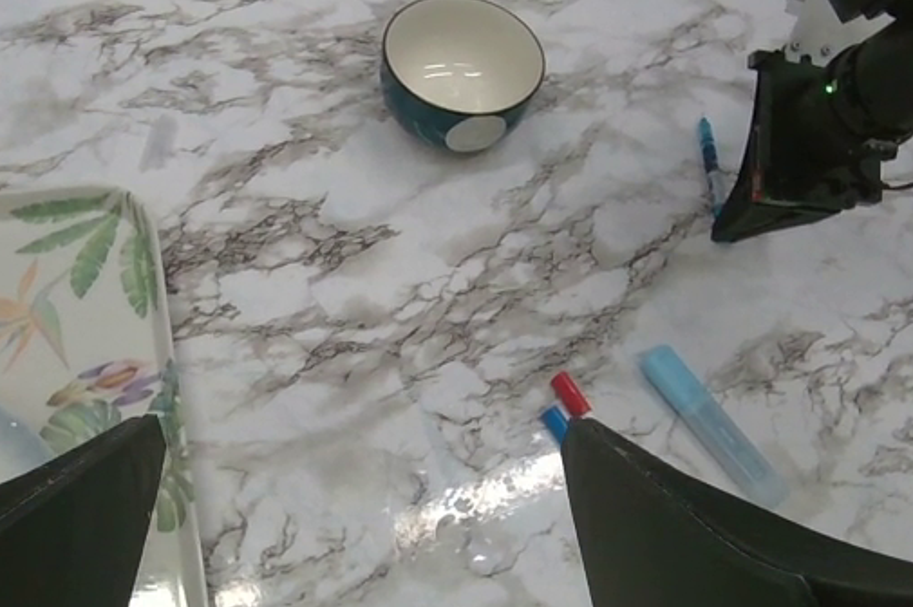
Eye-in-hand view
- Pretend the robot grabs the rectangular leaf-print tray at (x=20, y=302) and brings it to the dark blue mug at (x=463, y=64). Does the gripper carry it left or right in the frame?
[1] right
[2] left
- [1]
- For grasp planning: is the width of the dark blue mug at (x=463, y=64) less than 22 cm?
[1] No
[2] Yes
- [2]
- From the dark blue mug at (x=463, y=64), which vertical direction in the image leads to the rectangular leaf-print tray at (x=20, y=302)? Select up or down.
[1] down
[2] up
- [1]
